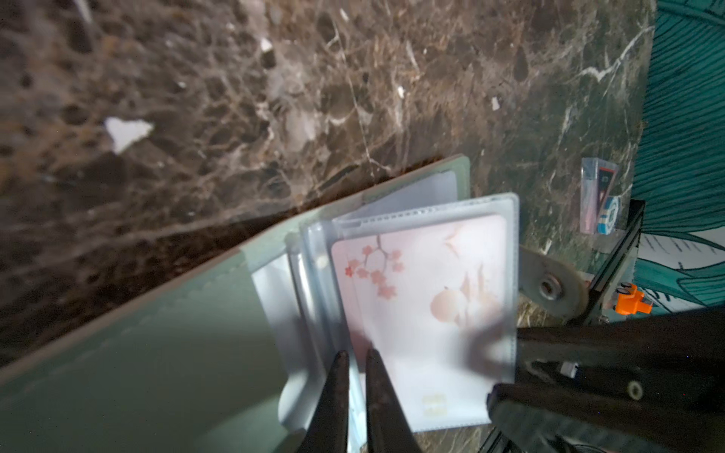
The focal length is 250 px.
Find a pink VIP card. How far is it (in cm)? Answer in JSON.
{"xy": [421, 280], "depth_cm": 8.4}
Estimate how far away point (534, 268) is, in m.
0.105
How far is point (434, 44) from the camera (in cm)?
10.2
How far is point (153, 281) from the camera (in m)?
0.063
